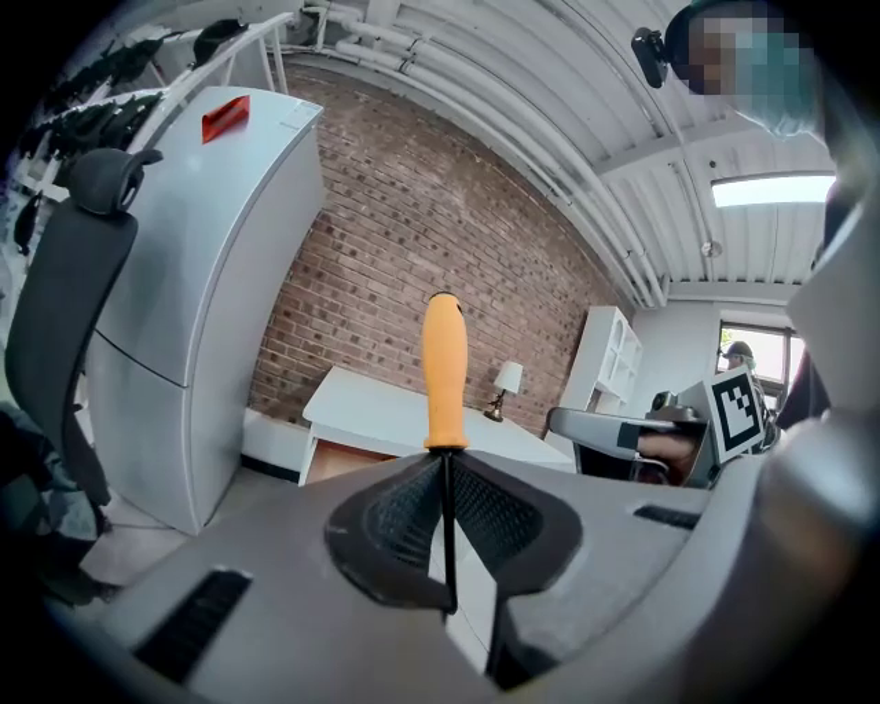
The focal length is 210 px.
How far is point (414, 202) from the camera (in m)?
1.051
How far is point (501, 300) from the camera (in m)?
1.361
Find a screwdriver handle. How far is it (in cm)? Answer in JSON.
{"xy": [443, 371], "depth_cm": 10.8}
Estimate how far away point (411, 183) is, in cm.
102.3
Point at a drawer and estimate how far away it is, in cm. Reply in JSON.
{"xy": [343, 461], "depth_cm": 65.3}
